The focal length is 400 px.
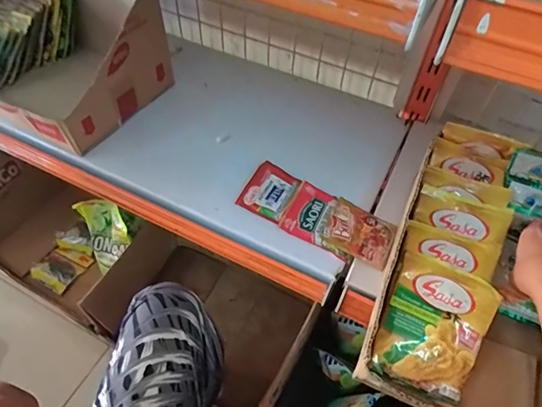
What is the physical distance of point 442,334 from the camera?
0.40 meters

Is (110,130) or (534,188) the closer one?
(534,188)

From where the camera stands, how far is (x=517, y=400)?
399 millimetres

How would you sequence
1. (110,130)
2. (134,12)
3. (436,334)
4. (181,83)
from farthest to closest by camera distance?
1. (181,83)
2. (110,130)
3. (134,12)
4. (436,334)

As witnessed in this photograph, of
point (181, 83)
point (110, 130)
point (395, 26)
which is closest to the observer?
point (395, 26)

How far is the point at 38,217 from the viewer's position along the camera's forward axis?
1.08 m

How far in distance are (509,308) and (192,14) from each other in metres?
0.78

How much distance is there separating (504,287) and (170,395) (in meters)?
0.41

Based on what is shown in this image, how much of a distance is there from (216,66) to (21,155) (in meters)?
0.37

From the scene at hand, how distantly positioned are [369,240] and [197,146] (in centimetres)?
28.5

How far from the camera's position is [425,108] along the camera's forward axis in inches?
25.74

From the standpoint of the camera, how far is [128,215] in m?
0.89

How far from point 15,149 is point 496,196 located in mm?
715

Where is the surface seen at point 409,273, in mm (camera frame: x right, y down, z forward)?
(148, 75, 430)

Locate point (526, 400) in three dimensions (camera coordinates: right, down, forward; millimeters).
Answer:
(254, 195, 398)

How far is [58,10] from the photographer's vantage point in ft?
2.36

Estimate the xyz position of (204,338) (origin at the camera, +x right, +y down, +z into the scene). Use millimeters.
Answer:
(-96, 195, 587)

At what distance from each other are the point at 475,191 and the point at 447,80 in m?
0.23

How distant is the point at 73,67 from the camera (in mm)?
779

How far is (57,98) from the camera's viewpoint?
30.78 inches

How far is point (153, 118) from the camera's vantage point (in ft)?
2.08

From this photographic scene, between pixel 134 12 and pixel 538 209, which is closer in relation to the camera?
pixel 538 209
